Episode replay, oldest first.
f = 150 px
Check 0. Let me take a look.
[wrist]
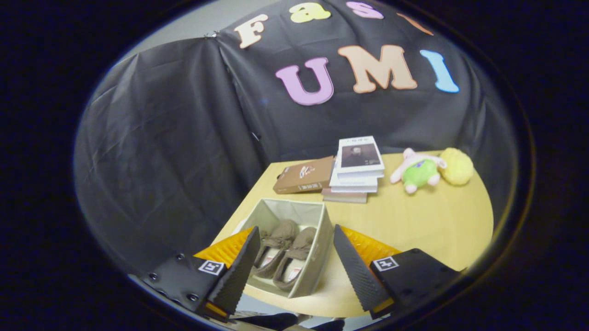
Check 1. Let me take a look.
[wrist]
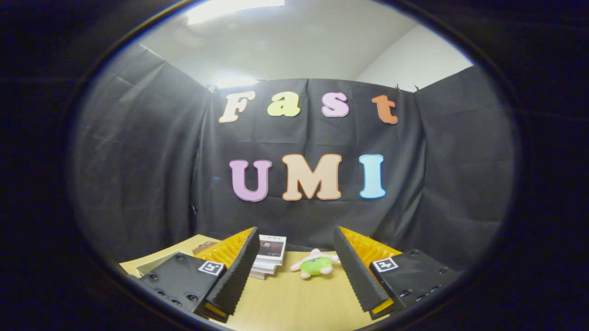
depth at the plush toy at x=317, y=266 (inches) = 18.8
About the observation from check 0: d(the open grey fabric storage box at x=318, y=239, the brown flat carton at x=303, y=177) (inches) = 15.0
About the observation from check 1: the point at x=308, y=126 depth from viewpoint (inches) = 40.0
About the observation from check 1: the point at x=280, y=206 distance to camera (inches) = 37.7
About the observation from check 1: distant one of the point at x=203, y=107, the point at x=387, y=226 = point at x=203, y=107
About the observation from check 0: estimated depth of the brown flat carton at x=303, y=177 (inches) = 24.7
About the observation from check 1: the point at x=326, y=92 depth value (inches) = 40.8
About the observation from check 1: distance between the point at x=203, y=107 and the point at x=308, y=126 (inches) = 39.7
